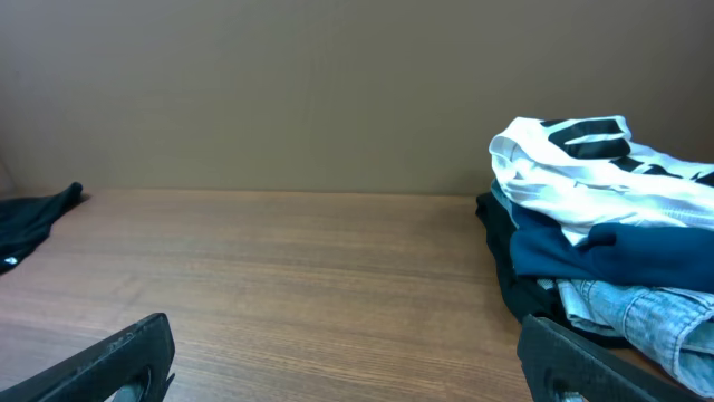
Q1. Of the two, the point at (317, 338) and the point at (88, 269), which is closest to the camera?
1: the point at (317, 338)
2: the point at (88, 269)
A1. 1

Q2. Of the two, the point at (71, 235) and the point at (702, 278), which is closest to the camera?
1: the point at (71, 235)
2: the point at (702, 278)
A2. 2

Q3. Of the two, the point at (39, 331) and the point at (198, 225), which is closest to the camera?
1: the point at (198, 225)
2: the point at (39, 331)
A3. 2

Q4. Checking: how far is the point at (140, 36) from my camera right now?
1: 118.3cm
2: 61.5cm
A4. 2

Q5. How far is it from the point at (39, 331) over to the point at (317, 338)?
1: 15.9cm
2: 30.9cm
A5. 2

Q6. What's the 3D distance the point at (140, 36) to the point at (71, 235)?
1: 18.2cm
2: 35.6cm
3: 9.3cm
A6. 2

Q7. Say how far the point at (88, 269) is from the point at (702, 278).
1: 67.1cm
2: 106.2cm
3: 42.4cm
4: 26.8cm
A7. 1

